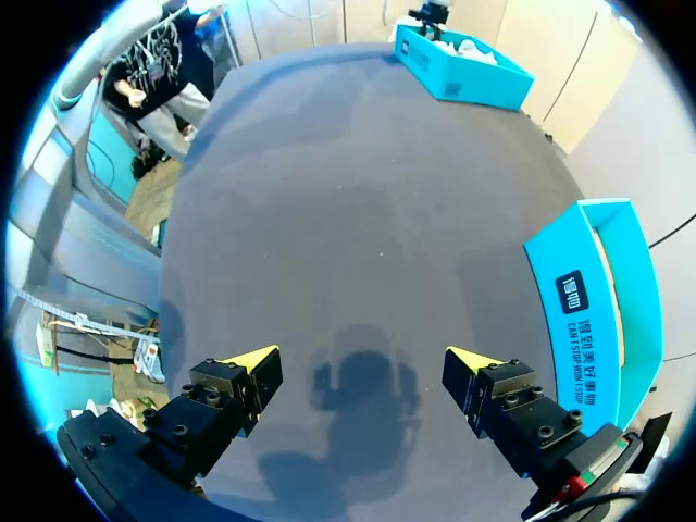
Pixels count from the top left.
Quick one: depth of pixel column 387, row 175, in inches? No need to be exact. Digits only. 14
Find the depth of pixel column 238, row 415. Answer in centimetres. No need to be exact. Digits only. 6
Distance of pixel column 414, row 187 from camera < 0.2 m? no
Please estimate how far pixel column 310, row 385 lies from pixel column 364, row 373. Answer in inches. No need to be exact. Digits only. 3
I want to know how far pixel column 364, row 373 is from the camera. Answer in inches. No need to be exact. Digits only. 10
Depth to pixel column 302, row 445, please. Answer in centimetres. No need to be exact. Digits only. 23
